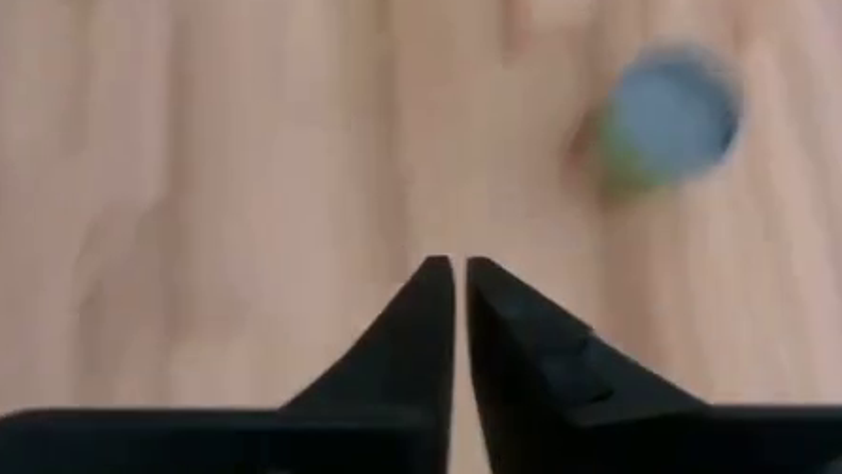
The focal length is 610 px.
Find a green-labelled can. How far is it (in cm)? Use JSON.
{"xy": [673, 102], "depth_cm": 30.3}
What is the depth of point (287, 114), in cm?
37.1
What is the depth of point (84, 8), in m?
0.38
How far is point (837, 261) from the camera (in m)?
0.37
